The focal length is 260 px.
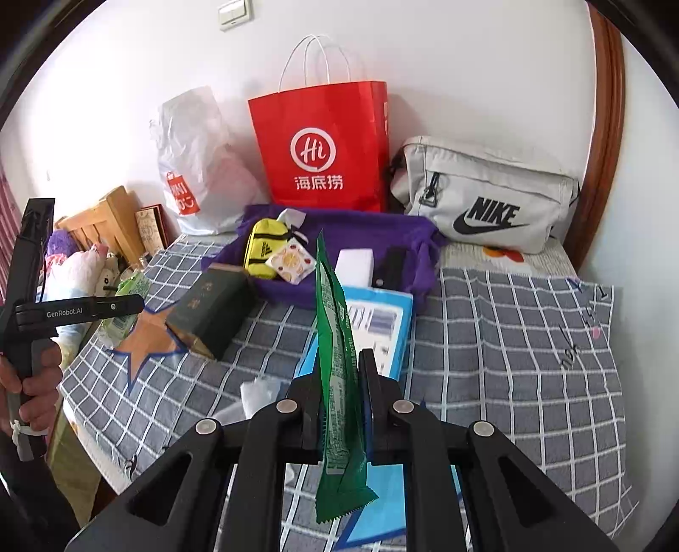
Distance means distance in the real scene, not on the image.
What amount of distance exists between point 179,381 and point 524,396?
0.434 meters

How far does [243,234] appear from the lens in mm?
446

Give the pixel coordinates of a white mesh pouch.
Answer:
[254,391]

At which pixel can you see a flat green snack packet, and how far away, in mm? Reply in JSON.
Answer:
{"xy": [337, 366], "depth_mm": 93}

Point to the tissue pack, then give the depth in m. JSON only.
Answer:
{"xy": [133, 286], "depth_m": 0.196}

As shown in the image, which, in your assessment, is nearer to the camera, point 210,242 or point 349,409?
point 349,409

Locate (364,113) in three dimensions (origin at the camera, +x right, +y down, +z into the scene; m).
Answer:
(0.031, -0.280, 0.350)

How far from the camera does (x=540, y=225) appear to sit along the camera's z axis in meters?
0.361

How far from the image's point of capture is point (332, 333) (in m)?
0.098

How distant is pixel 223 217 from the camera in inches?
19.28

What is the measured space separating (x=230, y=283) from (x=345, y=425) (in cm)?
28.9

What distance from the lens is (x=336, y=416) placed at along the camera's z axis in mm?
83

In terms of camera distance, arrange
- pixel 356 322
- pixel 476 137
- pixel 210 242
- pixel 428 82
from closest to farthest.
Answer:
pixel 356 322 < pixel 428 82 < pixel 476 137 < pixel 210 242

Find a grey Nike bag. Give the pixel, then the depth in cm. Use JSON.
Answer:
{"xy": [487, 204], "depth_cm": 37.5}

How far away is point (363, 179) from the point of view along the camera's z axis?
433 mm

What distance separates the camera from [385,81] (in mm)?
390

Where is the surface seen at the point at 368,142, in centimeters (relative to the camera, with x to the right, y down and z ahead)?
(4.0, -24.2, 38.4)

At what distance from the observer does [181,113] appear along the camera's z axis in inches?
12.56

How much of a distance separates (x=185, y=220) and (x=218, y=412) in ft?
1.485

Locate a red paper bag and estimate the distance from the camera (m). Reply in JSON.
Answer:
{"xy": [326, 148], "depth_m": 0.406}

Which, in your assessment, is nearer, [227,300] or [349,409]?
[349,409]

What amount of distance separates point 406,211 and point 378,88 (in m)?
0.243
